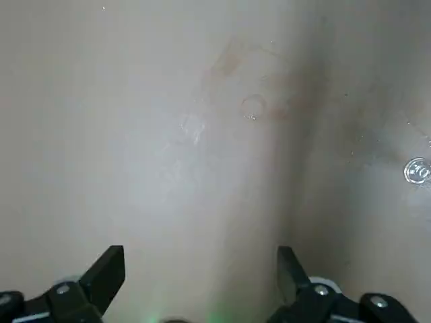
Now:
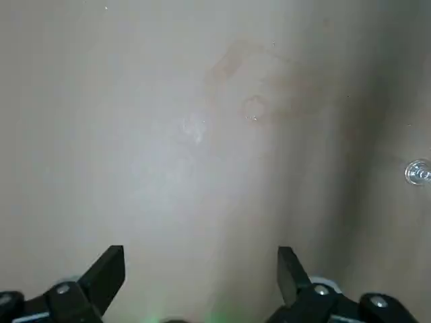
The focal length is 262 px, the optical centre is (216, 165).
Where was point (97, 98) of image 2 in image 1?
[96, 98]
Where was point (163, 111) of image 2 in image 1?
[161, 111]
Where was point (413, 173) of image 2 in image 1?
[412, 172]
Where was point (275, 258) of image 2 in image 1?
[274, 257]
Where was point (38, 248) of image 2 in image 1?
[37, 248]
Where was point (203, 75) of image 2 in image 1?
[201, 75]
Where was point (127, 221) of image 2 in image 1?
[126, 221]
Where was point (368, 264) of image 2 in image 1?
[367, 263]
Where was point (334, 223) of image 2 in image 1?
[333, 222]
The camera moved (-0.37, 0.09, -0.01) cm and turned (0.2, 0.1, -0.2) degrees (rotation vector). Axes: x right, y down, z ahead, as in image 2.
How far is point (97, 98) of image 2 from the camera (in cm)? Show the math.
Same point in image 1: (96, 98)
Lens distortion: small
Corrected for the turn = (96, 98) rotated by (-0.2, -0.1, 0.2) degrees = (96, 99)
Disparity in x = 96 − 97 = -1 px, too small to triangulate
Depth ≈ 58.7 cm
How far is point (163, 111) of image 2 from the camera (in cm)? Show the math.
Same point in image 1: (161, 111)
Lens distortion: small
Corrected for the turn = (161, 111) rotated by (-0.2, -0.1, 0.2) degrees = (161, 112)
Disparity in x = 161 − 163 = -2 px, too small to triangulate
Depth ≈ 58.4 cm
